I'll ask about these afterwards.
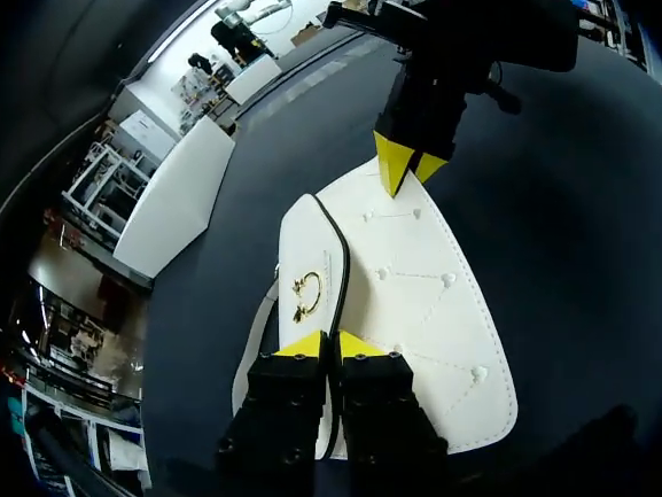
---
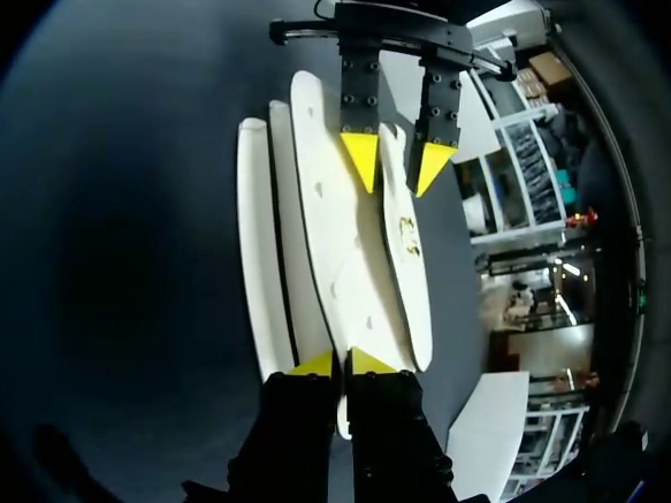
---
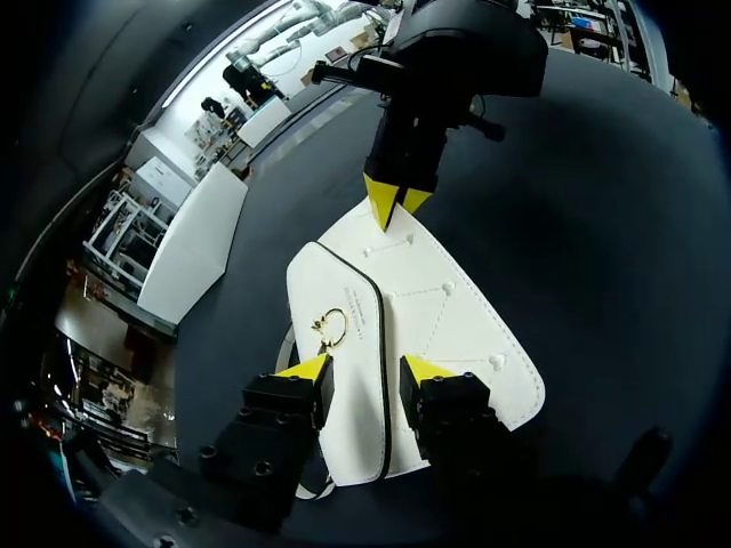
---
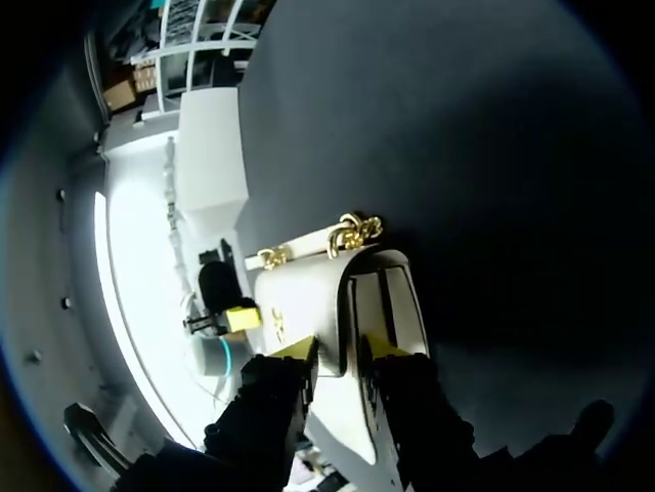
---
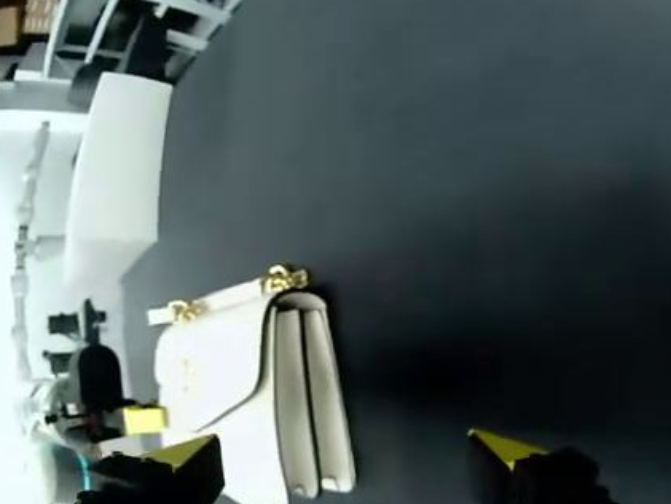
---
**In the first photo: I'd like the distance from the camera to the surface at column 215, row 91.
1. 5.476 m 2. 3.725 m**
2

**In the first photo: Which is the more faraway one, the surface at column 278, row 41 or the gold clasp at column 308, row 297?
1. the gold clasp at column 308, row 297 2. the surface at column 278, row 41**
2

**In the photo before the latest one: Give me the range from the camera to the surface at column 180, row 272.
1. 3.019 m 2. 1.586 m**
2

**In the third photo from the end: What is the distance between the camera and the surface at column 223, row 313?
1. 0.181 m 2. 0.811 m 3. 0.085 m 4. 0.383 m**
4

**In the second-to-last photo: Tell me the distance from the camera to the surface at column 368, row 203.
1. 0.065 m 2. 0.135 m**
2

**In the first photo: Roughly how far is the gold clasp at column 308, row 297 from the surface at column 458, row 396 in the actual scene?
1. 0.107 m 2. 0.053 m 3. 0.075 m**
1

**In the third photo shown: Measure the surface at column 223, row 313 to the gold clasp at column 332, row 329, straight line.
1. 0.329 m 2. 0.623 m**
1

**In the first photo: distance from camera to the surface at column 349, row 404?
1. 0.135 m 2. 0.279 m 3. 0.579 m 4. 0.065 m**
4

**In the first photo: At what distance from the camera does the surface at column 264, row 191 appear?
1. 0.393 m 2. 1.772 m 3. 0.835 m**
1

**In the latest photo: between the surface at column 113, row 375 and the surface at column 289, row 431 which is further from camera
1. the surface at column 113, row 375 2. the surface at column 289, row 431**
1

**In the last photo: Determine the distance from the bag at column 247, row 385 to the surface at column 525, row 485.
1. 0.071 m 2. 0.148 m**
2

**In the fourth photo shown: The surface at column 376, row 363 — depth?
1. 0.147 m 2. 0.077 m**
2

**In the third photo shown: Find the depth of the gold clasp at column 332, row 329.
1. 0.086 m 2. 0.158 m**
2

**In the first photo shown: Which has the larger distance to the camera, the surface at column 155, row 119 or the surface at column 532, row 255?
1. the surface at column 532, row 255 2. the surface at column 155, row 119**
2

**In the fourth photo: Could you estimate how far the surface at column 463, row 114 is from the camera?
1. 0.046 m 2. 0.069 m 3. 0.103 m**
2

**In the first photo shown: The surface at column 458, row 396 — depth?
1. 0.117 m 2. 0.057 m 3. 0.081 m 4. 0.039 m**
3

